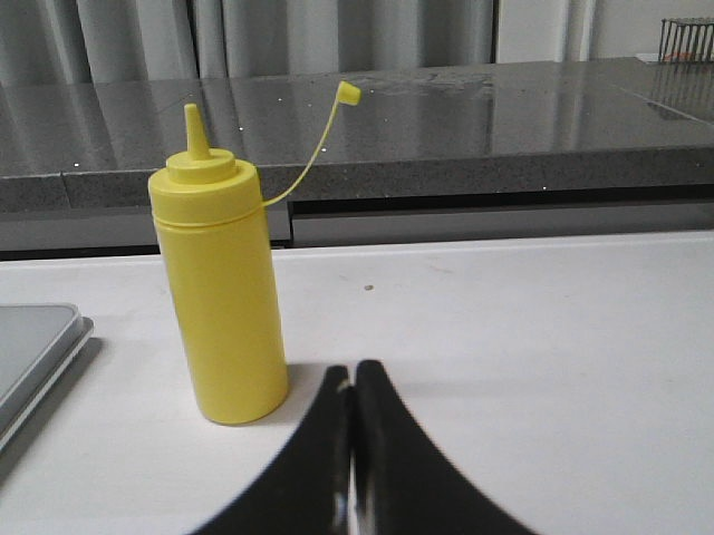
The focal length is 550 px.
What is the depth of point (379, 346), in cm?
43.5
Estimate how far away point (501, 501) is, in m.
0.302
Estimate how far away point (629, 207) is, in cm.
58.3
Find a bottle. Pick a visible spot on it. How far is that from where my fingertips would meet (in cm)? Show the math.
Where the fingertips would meet: pixel (367, 405), depth ≈ 11.7 cm
Bottle: pixel (206, 200), depth ≈ 29.3 cm
Forward = object depth − fingertip depth = 29.3 − 11.7 = 17.6 cm
Right of the fingertips ≈ -8.1 cm
Down from the fingertips ≈ -6.1 cm
Distance = √(forward² + right² + down²) = √(17.6² + (-8.1)² + (-6.1)²) = 20.3 cm
